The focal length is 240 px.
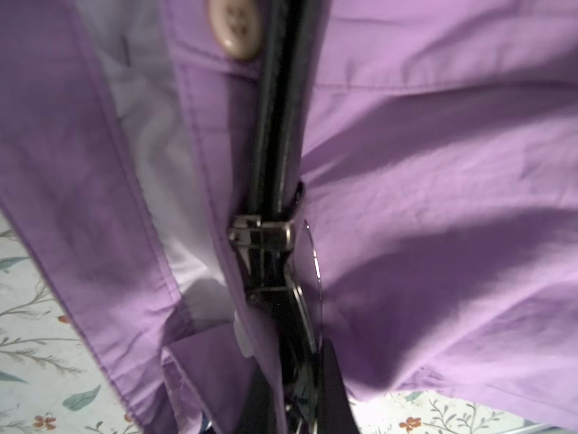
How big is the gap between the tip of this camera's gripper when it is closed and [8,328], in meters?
0.165

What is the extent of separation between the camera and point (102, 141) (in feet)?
0.297

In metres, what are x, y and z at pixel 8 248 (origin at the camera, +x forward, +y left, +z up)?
(0.123, 0.137, -0.014)

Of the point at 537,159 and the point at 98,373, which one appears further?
the point at 98,373

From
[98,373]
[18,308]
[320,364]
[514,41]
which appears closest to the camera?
[514,41]

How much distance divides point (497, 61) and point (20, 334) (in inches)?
9.62

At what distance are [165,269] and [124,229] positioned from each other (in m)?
0.027

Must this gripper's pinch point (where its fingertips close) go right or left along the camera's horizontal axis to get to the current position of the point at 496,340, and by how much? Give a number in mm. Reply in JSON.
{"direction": "right", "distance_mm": 80}

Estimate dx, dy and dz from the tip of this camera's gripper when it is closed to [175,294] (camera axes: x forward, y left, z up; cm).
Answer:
(3.2, 6.1, 1.3)

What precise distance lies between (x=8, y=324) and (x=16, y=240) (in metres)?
0.053

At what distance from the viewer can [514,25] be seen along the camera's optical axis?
60 millimetres

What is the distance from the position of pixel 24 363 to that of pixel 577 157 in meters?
0.272

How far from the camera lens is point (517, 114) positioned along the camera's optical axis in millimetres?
65

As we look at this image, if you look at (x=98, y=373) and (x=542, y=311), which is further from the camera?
(x=98, y=373)

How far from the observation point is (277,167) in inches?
2.66

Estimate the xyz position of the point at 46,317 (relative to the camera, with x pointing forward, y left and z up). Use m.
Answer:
(0.139, 0.136, -0.053)

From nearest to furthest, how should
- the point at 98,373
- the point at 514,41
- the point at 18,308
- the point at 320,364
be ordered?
the point at 514,41 < the point at 320,364 < the point at 18,308 < the point at 98,373

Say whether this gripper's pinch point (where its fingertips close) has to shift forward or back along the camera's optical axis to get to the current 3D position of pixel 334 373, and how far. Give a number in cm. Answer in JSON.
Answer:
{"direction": "back", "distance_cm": 2.0}

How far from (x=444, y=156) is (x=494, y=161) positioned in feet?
0.047

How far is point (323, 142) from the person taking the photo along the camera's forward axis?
3.10 inches

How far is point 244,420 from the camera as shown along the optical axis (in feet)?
0.203

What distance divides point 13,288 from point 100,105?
11.4cm

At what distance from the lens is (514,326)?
9.1 centimetres

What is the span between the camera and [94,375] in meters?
0.157

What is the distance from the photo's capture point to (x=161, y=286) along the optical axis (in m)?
0.122

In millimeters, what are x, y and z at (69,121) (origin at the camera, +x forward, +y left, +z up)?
(84, 74, 30)

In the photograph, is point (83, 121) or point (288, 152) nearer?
point (288, 152)
